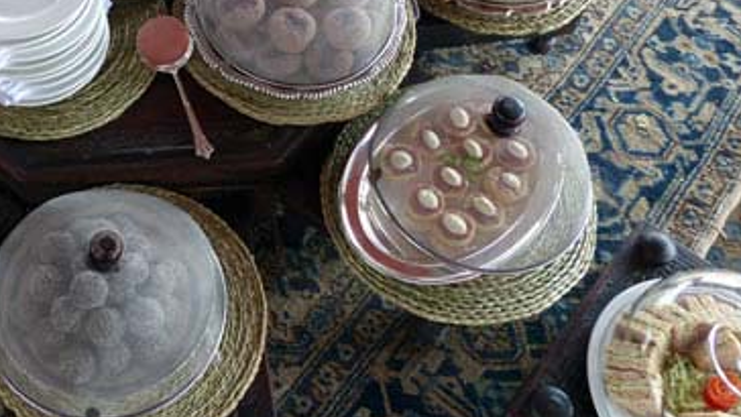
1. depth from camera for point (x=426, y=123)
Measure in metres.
1.52 m
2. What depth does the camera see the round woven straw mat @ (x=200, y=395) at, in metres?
1.39 m
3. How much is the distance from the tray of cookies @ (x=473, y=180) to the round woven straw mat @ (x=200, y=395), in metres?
0.42 m
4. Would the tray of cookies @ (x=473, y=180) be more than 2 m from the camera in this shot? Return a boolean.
false
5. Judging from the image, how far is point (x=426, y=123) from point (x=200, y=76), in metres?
0.30 m
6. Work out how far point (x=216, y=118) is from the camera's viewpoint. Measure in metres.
1.54 m
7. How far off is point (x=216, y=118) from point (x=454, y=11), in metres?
0.44 m
